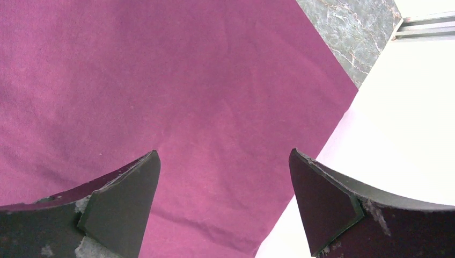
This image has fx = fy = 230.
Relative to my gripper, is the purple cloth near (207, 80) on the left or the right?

left

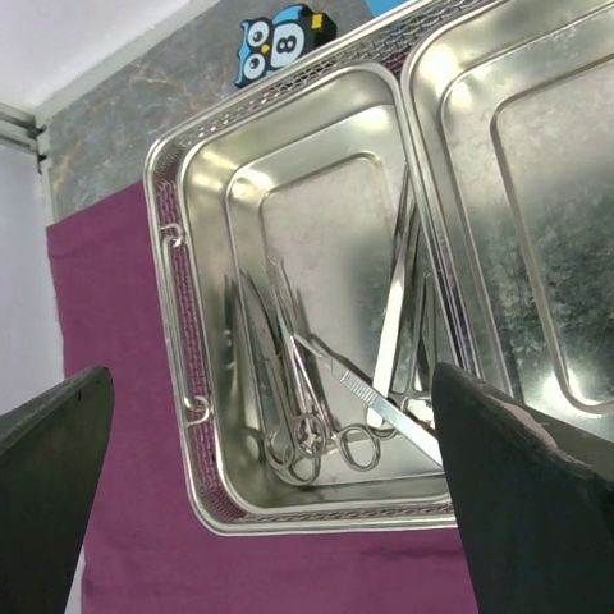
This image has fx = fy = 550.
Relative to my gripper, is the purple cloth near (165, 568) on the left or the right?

left

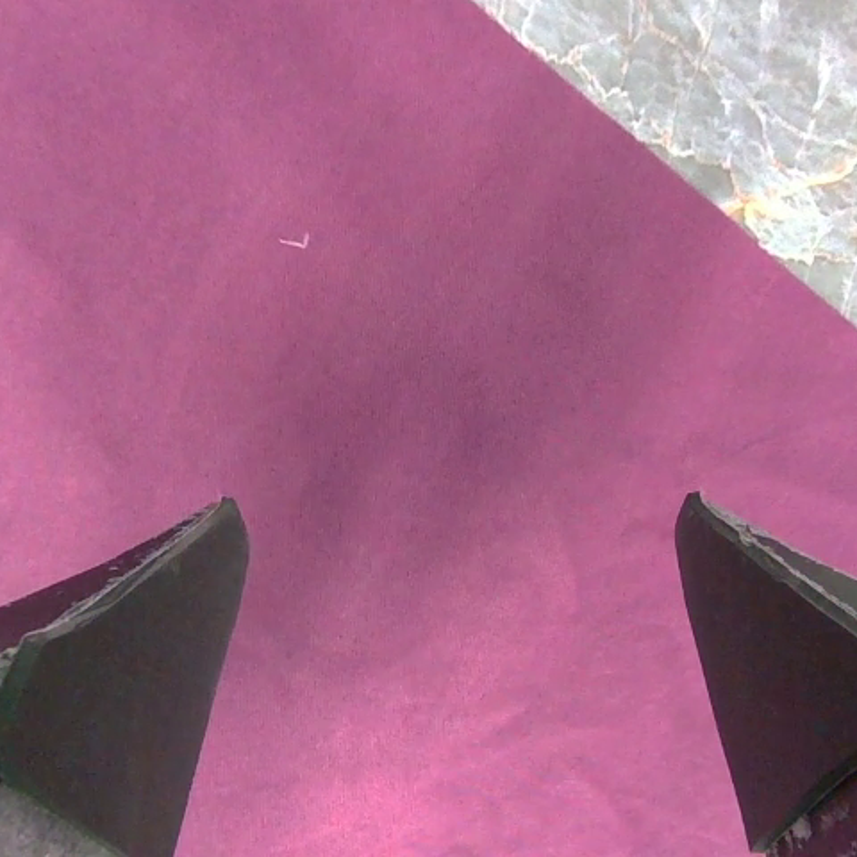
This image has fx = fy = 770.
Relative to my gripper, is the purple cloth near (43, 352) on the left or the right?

left

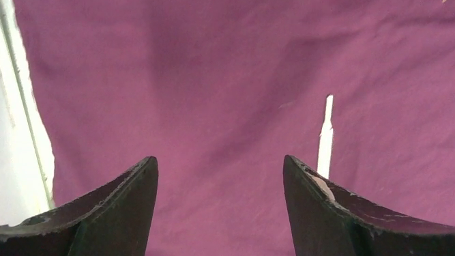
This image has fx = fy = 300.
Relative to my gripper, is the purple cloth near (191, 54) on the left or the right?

left

